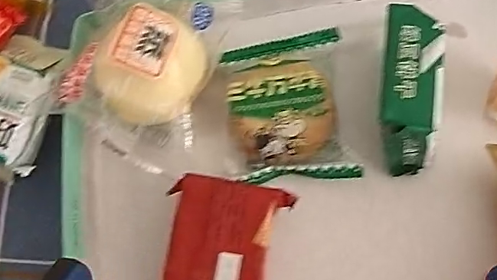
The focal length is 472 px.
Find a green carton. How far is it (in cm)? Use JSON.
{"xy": [410, 89], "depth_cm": 18.9}
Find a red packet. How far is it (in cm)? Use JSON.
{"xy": [217, 261], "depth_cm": 17.9}
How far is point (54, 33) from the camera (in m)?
0.27
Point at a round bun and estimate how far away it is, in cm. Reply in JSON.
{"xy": [149, 66], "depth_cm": 20.1}
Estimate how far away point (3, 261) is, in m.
0.21
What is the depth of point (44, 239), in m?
0.22
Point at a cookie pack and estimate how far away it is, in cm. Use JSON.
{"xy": [283, 106], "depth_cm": 21.4}
